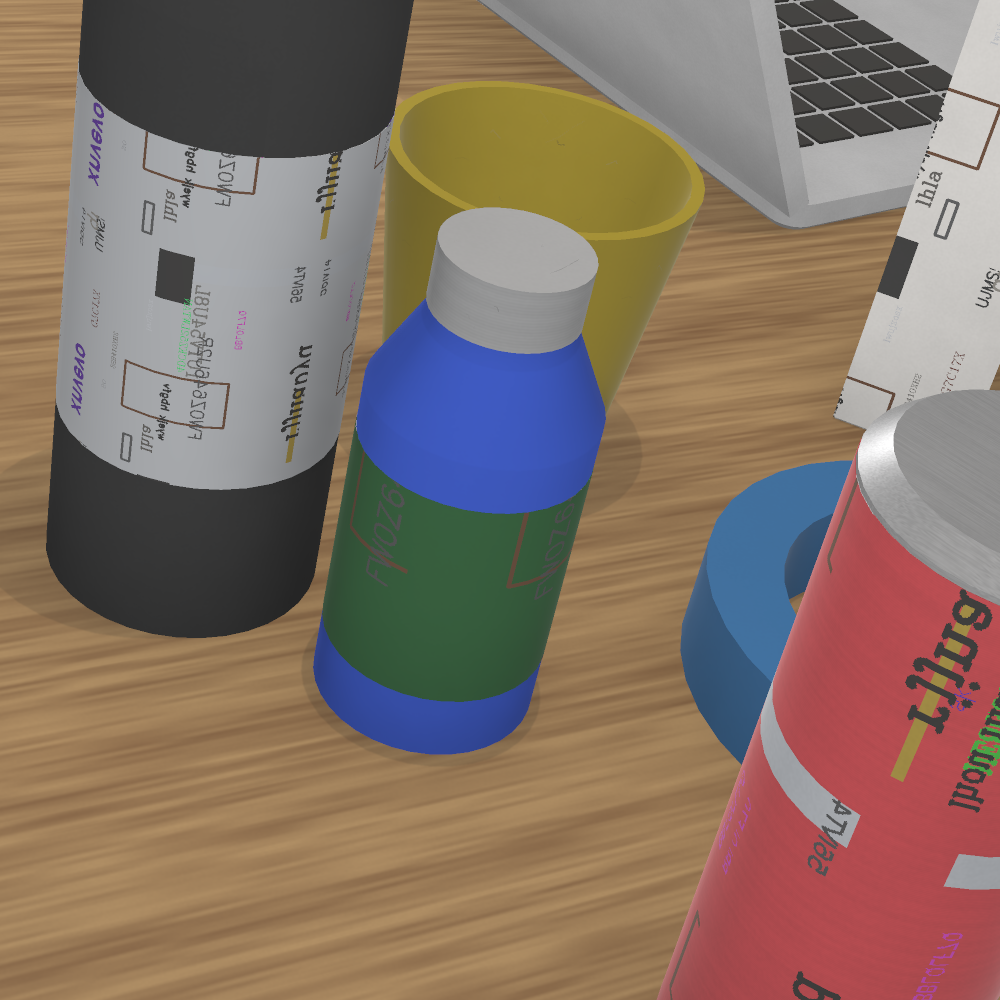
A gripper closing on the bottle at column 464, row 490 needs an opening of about 0.046 metres.
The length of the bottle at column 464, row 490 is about 0.113 metres.
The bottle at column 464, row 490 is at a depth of 0.368 metres.
